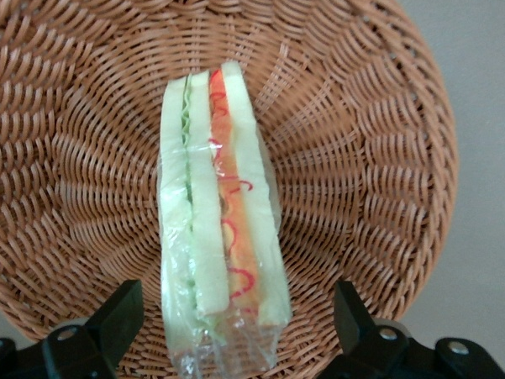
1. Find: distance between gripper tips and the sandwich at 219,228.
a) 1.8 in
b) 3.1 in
a) 1.8 in
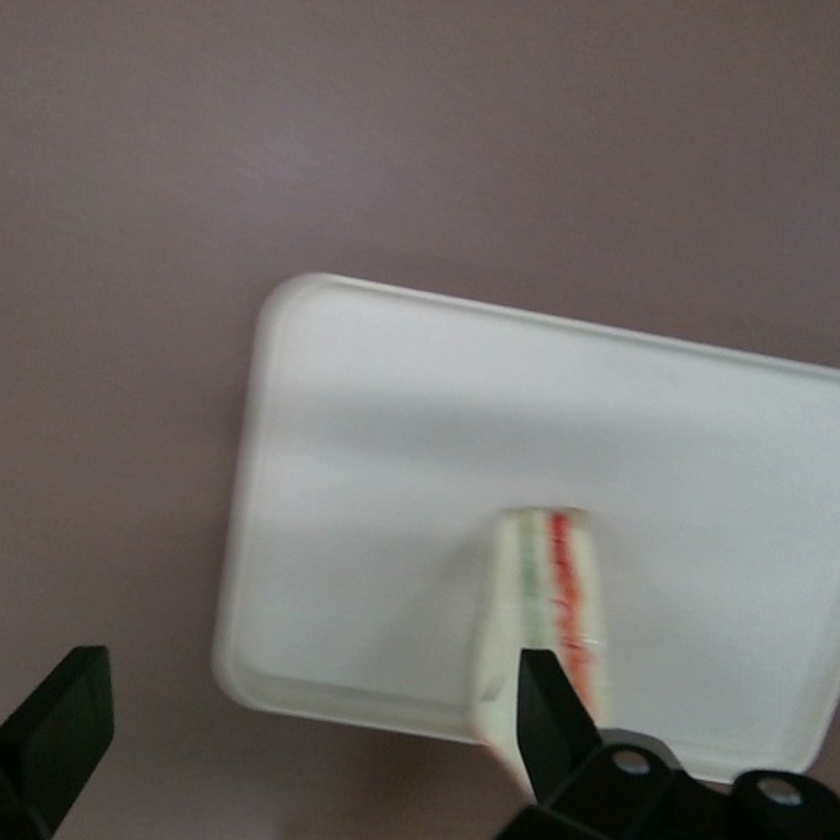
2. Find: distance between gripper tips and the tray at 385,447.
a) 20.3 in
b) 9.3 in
b) 9.3 in
